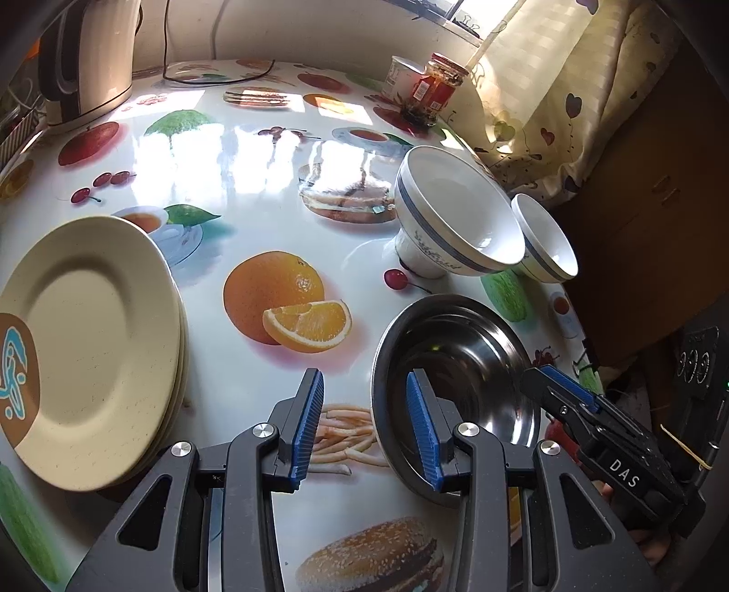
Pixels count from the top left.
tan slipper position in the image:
Not in frame
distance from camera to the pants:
No pants in view
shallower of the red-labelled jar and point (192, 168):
Point (192, 168)
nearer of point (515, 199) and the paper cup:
Point (515, 199)
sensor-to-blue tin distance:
Not in frame
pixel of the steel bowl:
(459, 364)
